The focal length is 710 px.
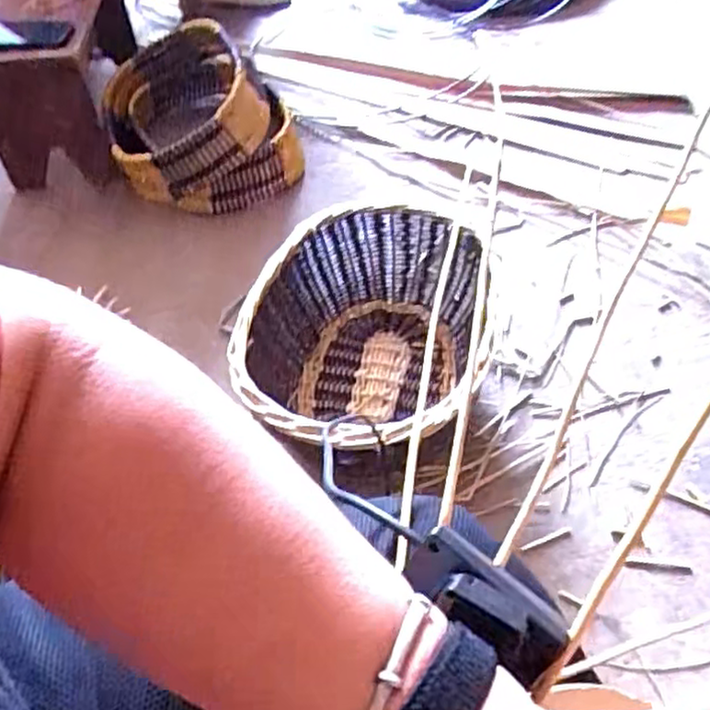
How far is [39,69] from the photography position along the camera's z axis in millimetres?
1263

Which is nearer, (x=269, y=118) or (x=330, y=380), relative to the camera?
(x=330, y=380)

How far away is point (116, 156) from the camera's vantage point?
4.106 ft

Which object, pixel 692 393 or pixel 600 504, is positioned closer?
pixel 600 504

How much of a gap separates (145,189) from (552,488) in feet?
2.818

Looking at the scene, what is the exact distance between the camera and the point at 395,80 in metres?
1.532

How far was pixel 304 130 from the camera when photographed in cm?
142.6

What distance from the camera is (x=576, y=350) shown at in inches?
41.21

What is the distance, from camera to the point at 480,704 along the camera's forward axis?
24.3 cm

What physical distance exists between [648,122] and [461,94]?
413mm

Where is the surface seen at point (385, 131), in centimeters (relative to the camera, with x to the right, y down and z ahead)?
(6.4, -46.1, 144.1)

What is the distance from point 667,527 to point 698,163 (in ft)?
2.663

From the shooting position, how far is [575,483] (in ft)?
3.052

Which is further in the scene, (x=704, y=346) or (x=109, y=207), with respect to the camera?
(x=109, y=207)

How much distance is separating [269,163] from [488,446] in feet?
2.195

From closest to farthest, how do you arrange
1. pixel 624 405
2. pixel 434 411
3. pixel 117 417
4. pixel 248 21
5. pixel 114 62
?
pixel 117 417 < pixel 434 411 < pixel 624 405 < pixel 114 62 < pixel 248 21

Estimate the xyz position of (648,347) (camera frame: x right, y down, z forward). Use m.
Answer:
(0.440, -0.012, 1.055)

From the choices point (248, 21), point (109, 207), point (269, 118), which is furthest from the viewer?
point (248, 21)

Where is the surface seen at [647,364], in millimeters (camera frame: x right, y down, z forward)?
(427, 14, 1032)

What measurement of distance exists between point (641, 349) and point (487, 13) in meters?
1.167

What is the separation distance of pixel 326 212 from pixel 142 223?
0.627m

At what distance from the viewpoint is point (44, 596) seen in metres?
0.259

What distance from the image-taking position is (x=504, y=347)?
1.057m
